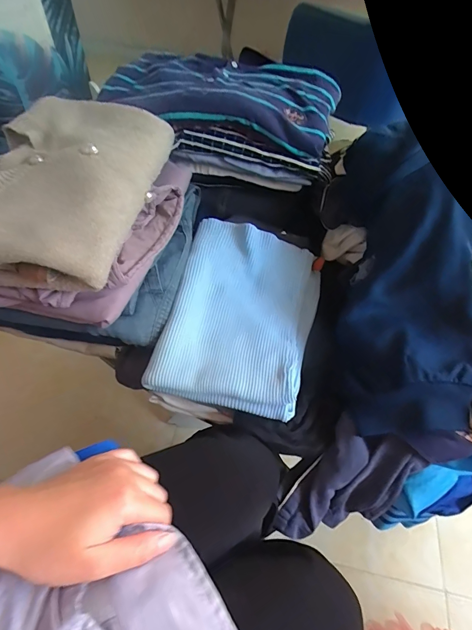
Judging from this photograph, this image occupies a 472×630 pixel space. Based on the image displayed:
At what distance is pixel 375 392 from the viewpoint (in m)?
0.381

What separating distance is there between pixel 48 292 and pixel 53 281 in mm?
31

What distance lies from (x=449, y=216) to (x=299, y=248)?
0.632ft

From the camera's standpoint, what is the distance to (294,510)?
0.390 metres

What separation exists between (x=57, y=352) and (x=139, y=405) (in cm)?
29.8

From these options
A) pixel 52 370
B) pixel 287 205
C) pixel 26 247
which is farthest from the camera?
pixel 52 370

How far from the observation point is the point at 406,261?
0.410 meters

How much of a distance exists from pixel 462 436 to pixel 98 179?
0.447 metres

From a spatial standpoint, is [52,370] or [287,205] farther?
[52,370]

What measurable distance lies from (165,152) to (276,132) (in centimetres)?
15.2

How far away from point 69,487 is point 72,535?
0.110 feet

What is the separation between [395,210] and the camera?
43.4 cm

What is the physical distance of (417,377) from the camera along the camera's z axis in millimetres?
362

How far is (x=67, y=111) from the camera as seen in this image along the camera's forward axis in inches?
18.17

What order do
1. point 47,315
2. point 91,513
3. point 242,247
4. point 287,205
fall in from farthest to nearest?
point 287,205 > point 242,247 > point 47,315 > point 91,513

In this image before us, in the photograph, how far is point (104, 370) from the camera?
1126 millimetres

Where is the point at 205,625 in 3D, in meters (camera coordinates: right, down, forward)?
(-0.020, 0.207, 0.237)

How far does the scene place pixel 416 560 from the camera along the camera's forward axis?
0.739 m

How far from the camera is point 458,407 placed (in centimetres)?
36.0

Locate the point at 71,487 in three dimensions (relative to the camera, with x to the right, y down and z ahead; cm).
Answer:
(-11.8, 12.4, 25.5)

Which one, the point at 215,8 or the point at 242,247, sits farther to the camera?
the point at 215,8

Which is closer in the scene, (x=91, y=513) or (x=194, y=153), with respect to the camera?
(x=91, y=513)

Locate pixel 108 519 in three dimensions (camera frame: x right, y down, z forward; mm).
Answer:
(-87, 139, 243)
